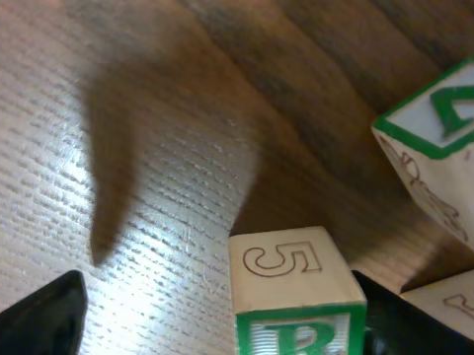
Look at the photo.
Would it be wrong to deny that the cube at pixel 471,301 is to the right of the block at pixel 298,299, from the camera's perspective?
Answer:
Yes
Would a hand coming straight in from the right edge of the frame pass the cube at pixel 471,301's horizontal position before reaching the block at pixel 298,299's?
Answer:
Yes
